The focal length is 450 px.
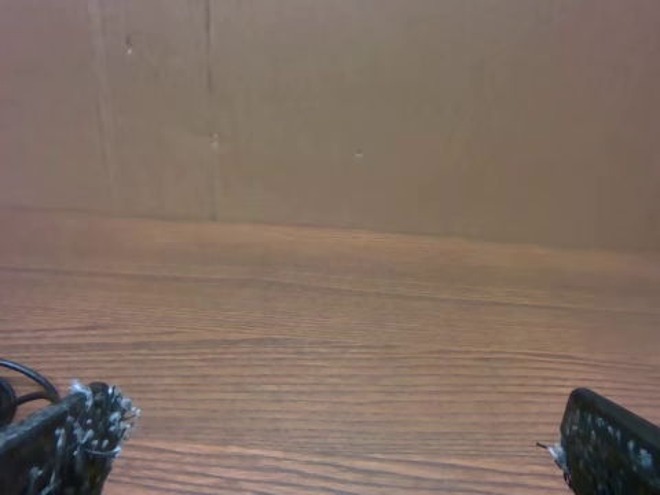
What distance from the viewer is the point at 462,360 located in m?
0.386

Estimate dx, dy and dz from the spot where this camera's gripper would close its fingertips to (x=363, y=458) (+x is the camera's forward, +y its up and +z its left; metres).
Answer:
(0.200, -0.106, -0.019)

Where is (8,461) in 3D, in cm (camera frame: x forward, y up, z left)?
(6.5, -3.1, 4.6)

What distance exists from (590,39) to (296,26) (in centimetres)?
35.0

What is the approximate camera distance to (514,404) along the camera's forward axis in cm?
34.1

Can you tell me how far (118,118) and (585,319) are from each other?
1.981 feet

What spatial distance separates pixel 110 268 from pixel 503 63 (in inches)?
20.38

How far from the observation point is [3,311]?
1.396 feet

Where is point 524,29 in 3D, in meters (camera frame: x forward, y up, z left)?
(0.513, 0.257, -0.230)

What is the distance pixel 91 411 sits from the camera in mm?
85

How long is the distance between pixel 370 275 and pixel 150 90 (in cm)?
36.1

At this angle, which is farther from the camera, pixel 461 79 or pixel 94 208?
pixel 94 208

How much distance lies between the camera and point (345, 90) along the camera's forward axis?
0.554m

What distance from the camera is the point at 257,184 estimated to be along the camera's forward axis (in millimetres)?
612

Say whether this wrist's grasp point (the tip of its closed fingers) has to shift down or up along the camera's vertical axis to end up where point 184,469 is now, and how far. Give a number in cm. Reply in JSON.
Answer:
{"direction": "down", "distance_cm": 10.5}

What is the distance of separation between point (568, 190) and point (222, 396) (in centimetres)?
51.2

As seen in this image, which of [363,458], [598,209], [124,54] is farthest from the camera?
[598,209]

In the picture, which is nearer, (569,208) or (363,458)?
(363,458)

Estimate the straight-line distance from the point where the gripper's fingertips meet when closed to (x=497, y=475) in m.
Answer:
0.246

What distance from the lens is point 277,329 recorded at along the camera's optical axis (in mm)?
417

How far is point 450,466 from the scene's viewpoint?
290mm

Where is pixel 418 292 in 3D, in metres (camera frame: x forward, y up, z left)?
(0.486, -0.049, -0.098)

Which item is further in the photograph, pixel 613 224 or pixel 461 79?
pixel 613 224

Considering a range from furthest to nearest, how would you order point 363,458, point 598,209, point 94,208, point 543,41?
point 94,208, point 598,209, point 543,41, point 363,458

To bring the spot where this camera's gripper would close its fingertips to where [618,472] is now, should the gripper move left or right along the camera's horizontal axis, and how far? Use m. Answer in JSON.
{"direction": "right", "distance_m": 0.047}

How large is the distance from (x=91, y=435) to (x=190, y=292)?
39.5cm

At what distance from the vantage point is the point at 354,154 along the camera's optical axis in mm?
588
